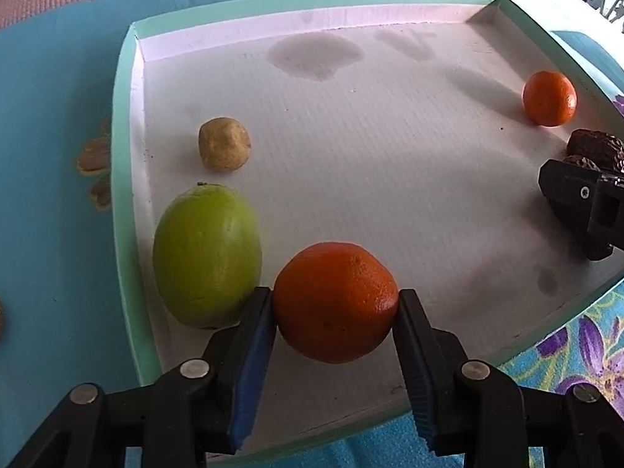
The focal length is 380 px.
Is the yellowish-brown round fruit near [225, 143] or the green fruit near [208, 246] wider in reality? the green fruit
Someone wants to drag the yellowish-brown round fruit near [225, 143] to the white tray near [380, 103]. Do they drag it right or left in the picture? right
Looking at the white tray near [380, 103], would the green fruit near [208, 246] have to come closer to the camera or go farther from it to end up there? farther
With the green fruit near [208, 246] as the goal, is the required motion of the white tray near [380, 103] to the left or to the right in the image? left
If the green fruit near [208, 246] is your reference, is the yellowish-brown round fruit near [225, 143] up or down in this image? up
